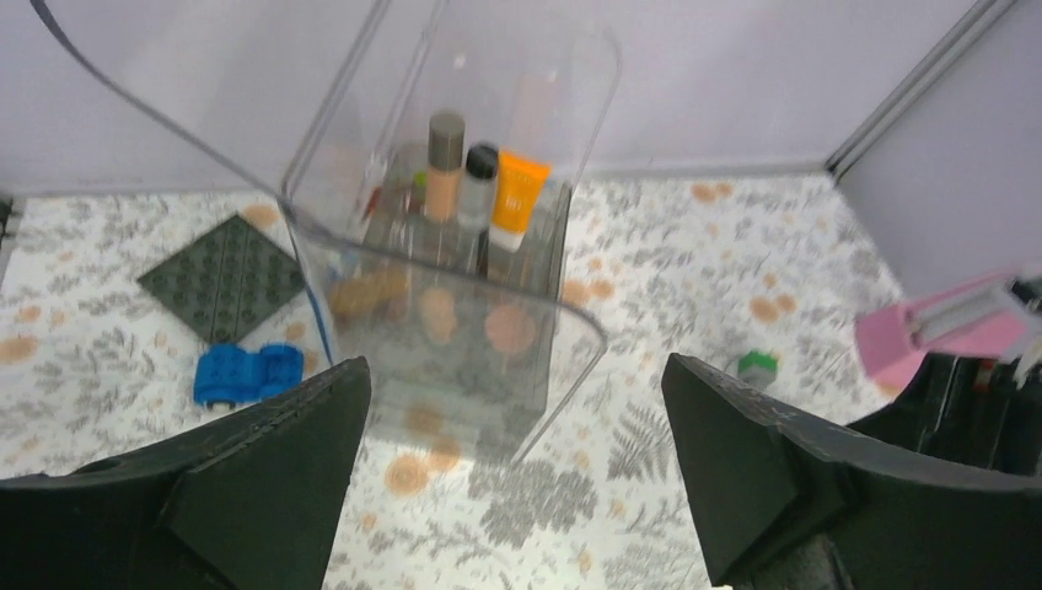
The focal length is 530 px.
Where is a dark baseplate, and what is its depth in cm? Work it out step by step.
Position in the image: (223, 277)
Edges: (178, 318), (275, 242)
Apparent size = √((275 − 178)² + (318 − 242)²) = 123 px
Real size ≈ 12.6 cm
Depth = focal length × real size ÷ apparent size = 530 × 12.6 ÷ 123 = 54.3 cm
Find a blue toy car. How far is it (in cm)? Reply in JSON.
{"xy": [246, 373], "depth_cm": 49.6}
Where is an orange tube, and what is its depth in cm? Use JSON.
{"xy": [516, 198], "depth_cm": 46.8}
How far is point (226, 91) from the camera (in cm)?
54.0
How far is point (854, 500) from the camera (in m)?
0.065
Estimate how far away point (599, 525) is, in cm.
52.1
